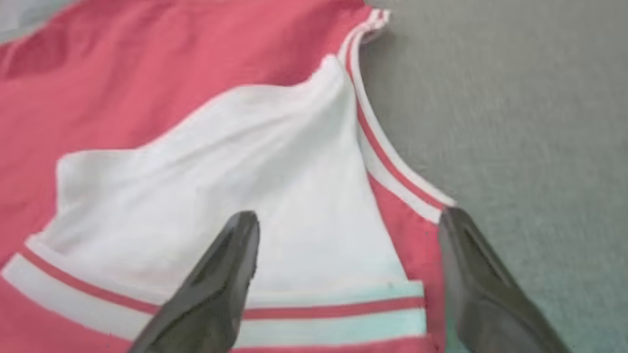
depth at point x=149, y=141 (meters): 0.222
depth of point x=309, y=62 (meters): 0.231
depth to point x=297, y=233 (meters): 0.159
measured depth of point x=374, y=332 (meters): 0.132
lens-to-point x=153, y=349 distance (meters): 0.072
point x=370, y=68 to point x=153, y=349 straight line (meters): 0.186
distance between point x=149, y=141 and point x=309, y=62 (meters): 0.088
